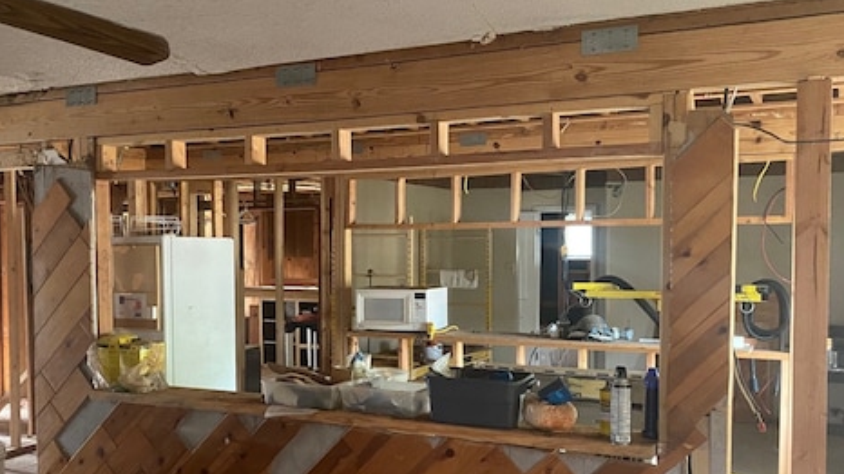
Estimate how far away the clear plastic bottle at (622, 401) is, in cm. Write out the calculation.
Opposite edges: (620, 366), (620, 445)
Physical size ≈ 26.6 cm
Size in pixels = 445 − 366 = 79 px
Focal length ≈ 810 px
Distance = focal length × physical size ÷ size in pixels = 810 × 26.6 ÷ 79 = 272.7 cm
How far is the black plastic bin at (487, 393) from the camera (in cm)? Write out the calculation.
Opposite edges: (426, 379), (533, 386)
Physical size ≈ 39.2 cm
Size in pixels = √((533 − 426)² + (386 − 379)²) = 107 px
Distance = focal length × physical size ÷ size in pixels = 810 × 39.2 ÷ 107 = 296.7 cm
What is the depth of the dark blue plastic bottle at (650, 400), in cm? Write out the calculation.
Opposite edges: (652, 367), (650, 441)
Physical size ≈ 25.5 cm
Size in pixels = √((652 − 650)² + (441 − 367)²) = 74 px
Distance = focal length × physical size ÷ size in pixels = 810 × 25.5 ÷ 74 = 279.1 cm
